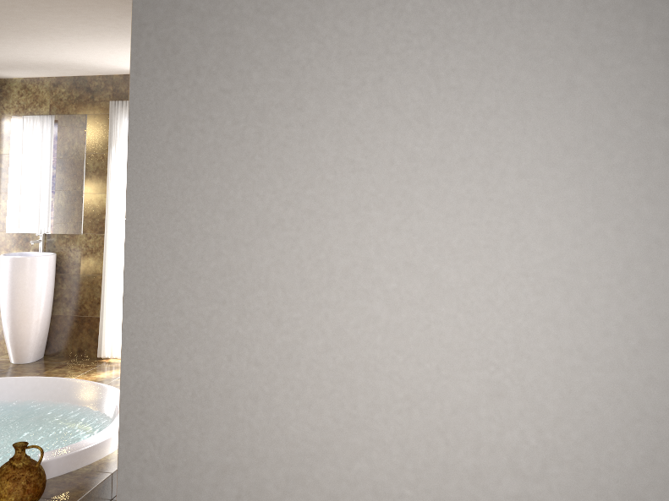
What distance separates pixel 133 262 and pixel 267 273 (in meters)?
0.44

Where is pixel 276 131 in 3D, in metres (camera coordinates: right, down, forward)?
(-0.18, -0.36, 2.23)

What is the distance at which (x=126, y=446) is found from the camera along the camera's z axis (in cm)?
241

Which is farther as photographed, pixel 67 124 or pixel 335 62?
pixel 67 124

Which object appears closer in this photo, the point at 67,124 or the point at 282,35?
the point at 282,35

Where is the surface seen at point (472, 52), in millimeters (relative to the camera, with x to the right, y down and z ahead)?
(408, -575, 2104)

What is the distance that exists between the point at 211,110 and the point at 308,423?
0.98 meters

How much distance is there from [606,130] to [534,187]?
26cm

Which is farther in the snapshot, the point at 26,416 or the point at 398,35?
the point at 26,416

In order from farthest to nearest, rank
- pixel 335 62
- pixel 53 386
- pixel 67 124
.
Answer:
1. pixel 67 124
2. pixel 53 386
3. pixel 335 62

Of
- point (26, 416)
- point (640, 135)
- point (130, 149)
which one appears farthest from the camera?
point (26, 416)

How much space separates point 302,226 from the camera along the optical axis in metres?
2.24

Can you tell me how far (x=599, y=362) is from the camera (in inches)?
83.8

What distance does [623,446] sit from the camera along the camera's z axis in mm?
2138

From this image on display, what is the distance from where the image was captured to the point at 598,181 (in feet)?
6.82

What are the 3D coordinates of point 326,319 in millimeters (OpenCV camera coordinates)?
(-24, 197, 2257)

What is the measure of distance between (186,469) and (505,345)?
1024 millimetres

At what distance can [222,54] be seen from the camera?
224 cm

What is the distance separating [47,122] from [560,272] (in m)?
5.60

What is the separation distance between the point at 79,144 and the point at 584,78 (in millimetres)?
5370

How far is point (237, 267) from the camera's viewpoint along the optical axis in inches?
90.3

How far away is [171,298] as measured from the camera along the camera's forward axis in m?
2.34

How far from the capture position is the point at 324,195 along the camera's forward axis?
2224 millimetres
